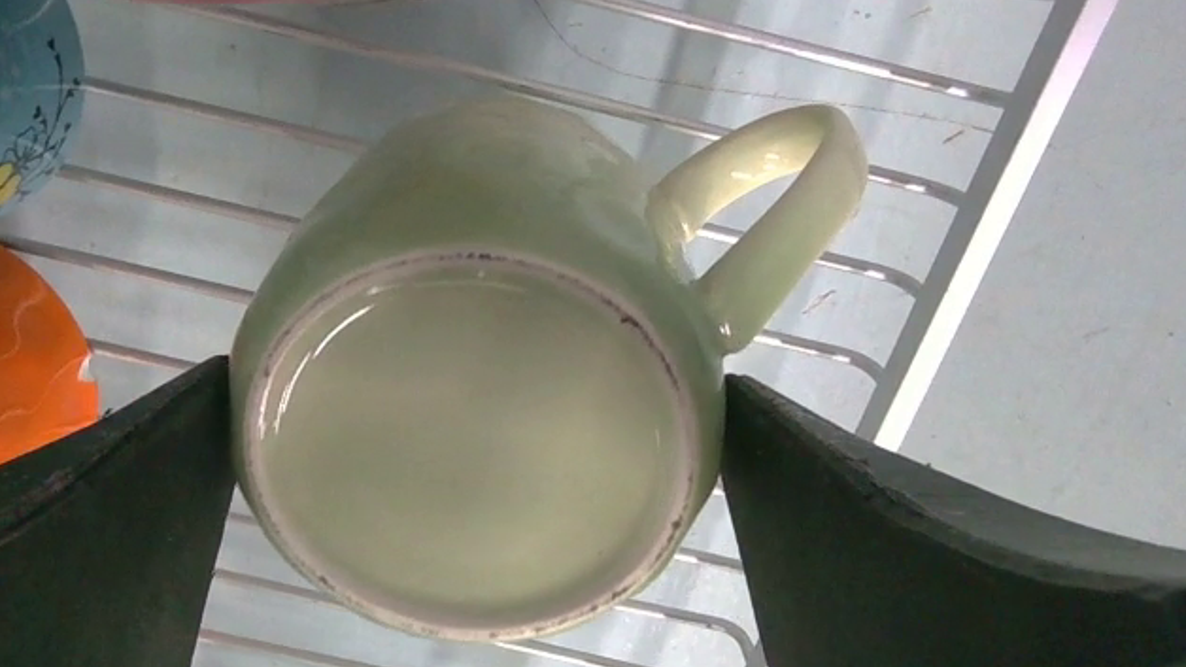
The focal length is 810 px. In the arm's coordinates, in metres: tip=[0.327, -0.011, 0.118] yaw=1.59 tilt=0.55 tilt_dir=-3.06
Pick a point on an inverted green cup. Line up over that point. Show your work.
Inverted green cup: pixel (473, 443)
Going straight down, the gripper lands at: (475, 390)
Error right in the image ≈ 0.001 m
Error up in the image ≈ 0.005 m (measured in the arm's xy plane; from this camera angle, the point appears below the landing spot)
Image right, in the arm's axes = (cos(yaw), sin(yaw)) = (cos(1.59), sin(1.59)) = (-0.019, 1.000)
Image up, in the arm's axes = (-sin(yaw), cos(yaw)) = (-1.000, -0.019)
Move = error right × image right + error up × image up = 0.001 × (-0.019, 1.000) + 0.005 × (-1.000, -0.019) = (-0.005, 0.001) m
New position = tip + move = (0.327, -0.011) + (-0.005, 0.001) = (0.322, -0.010) m
Distance to move = √((-0.005)² + 0.001²) = 0.005 m
Already lined up (within 0.02 m)? 0.005 < 0.02, so yes
